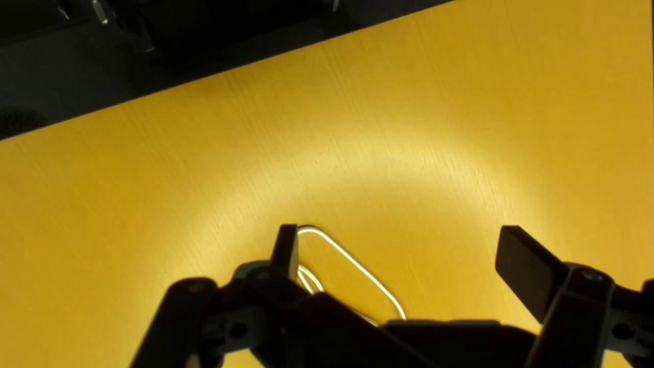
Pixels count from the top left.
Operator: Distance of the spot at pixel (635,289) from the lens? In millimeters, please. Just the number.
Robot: 542
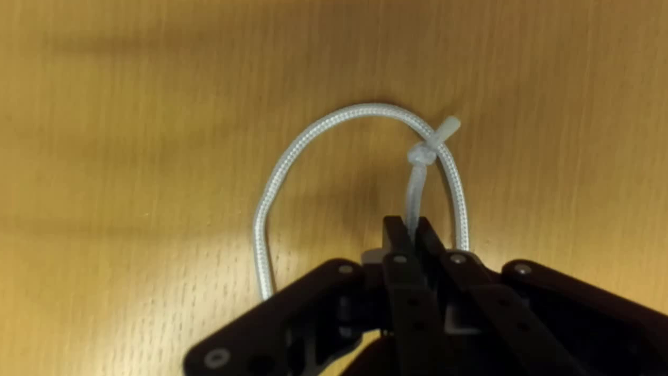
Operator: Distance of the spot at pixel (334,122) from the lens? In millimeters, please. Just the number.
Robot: 191
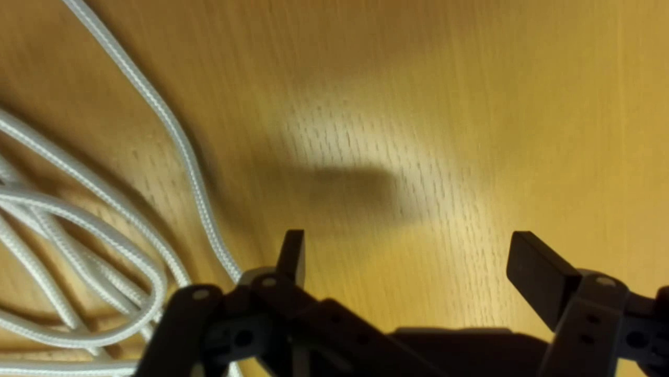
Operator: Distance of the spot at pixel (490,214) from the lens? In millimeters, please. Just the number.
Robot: 225
